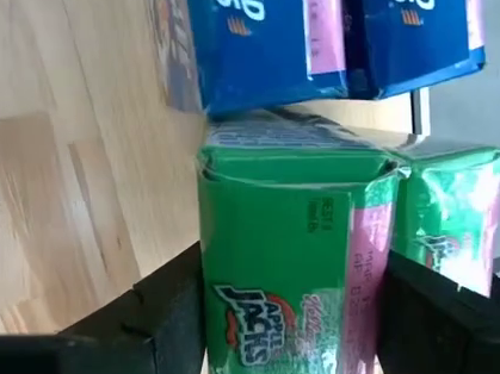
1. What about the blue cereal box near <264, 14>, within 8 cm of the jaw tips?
Yes.
